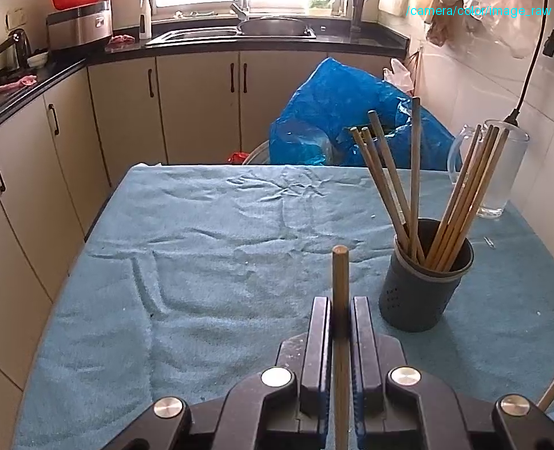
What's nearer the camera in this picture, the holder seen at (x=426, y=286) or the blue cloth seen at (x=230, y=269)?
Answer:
holder
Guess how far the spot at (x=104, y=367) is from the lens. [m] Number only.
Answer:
0.311
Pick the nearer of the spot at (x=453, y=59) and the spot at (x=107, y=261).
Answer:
spot at (x=107, y=261)
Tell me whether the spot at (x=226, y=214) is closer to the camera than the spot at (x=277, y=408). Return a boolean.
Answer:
false
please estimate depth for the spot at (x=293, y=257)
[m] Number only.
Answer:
0.444
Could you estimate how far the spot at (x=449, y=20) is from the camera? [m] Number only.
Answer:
0.851
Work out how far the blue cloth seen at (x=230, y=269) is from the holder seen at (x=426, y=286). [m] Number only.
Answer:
0.231
